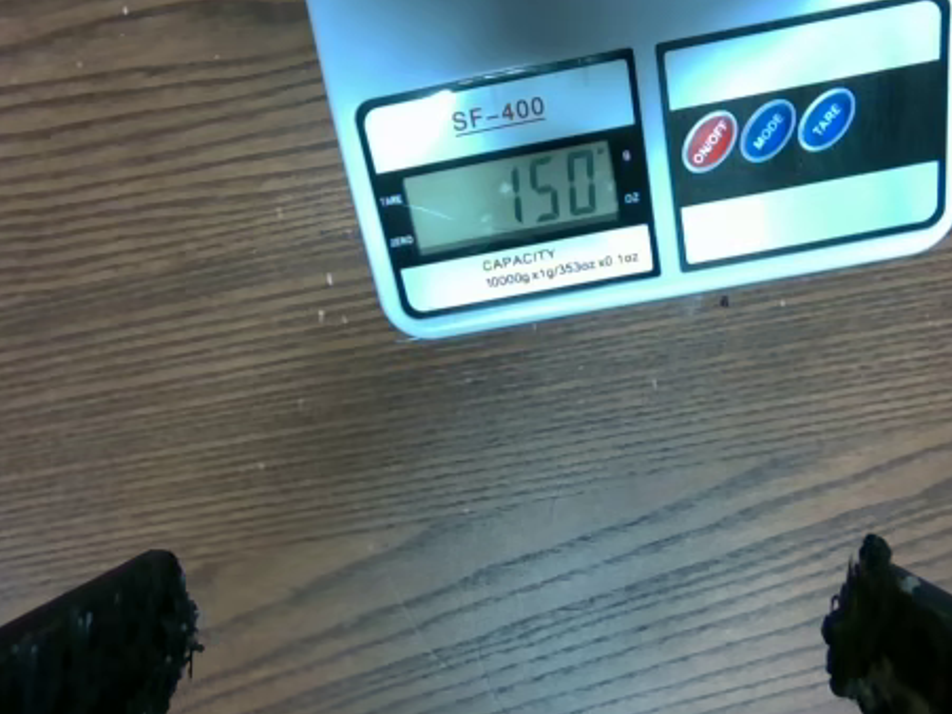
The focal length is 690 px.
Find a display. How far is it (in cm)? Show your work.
Pixel: (503, 199)
Opposite edges: (412, 218), (613, 179)
Size in the image = √((613 - 412)² + (218 - 179)²) = 205 px
Real size ≈ 5.2 cm
Depth = focal length · real size / size in the image = 690 · 5.2 / 205 = 17.5 cm
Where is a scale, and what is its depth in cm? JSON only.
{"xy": [638, 136], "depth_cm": 16.8}
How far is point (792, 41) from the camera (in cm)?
16.1
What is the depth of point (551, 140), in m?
0.169
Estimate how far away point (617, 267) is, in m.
0.179
